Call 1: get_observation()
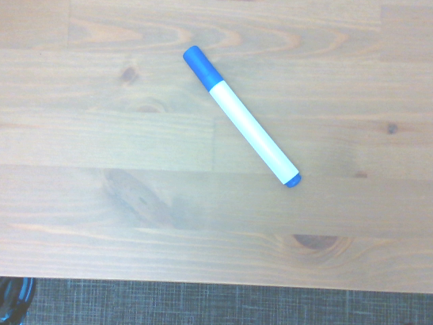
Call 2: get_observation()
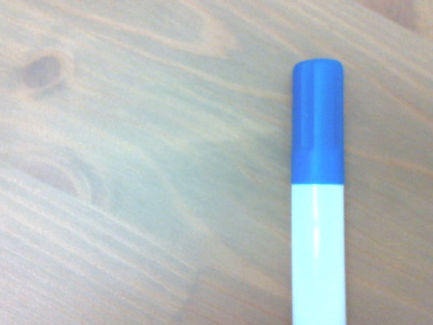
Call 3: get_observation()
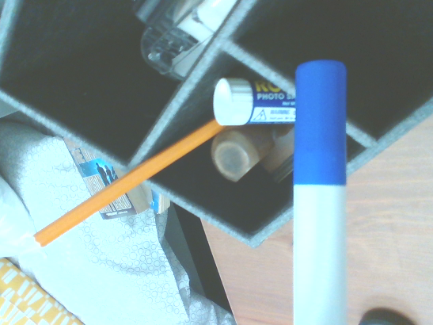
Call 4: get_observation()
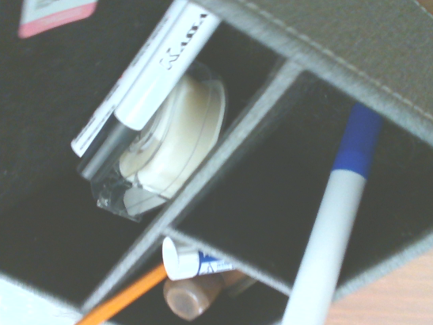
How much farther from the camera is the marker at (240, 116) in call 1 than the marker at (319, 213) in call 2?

0.231 m

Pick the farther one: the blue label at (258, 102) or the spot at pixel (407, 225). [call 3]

the spot at pixel (407, 225)

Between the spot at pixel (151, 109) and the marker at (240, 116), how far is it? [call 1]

0.073 m

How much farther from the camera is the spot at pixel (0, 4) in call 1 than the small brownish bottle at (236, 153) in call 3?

0.171 m

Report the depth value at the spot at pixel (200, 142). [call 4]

0.209 m

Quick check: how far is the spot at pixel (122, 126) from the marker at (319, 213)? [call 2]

0.067 m

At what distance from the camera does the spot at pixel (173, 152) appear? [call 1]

0.382 m

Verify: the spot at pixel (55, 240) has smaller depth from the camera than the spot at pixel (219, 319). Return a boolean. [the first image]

true

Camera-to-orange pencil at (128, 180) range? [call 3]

0.222 m

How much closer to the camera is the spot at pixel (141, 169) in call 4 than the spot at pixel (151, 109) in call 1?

0.169 m

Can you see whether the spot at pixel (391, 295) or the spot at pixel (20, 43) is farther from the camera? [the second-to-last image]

the spot at pixel (391, 295)

